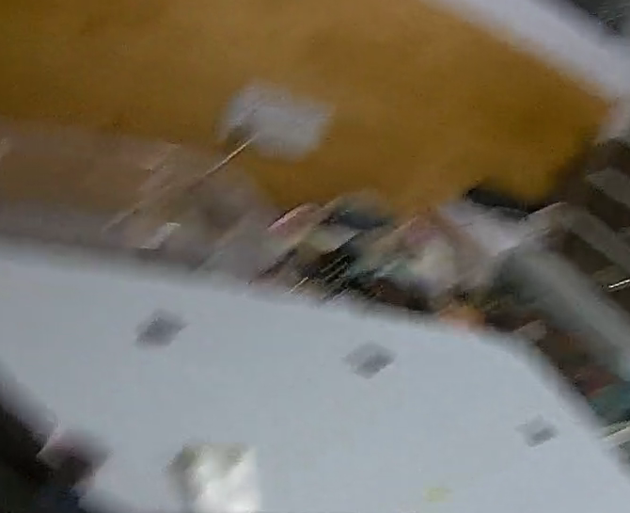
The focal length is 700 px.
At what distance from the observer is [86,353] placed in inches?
16.79

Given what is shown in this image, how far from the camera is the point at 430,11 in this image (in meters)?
1.175

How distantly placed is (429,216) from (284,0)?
50.6 cm

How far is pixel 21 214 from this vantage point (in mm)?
579

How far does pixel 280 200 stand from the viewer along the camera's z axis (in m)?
1.246

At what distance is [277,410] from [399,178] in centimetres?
91.4

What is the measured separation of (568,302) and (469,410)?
56.3cm

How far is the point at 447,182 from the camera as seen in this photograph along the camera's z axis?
1.349 metres

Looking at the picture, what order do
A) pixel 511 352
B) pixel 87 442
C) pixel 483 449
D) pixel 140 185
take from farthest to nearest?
1. pixel 140 185
2. pixel 511 352
3. pixel 483 449
4. pixel 87 442

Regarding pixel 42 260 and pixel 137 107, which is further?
pixel 137 107

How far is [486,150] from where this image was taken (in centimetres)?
134.7

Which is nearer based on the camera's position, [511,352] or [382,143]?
[511,352]

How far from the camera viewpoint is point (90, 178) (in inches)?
33.03

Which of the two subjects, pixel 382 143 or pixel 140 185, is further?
pixel 382 143

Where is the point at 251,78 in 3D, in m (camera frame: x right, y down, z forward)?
(-0.101, -0.297, 1.129)

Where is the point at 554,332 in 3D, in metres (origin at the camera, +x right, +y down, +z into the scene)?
(0.376, 0.108, 1.054)

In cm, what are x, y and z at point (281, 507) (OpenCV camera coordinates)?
(-1.8, 13.7, 36.5)

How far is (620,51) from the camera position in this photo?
4.422 ft

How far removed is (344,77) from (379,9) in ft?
0.442

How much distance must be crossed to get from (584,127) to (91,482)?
4.372 ft

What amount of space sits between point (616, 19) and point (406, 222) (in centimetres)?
68.0

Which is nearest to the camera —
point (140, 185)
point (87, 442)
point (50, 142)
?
point (87, 442)

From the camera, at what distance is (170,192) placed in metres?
0.897
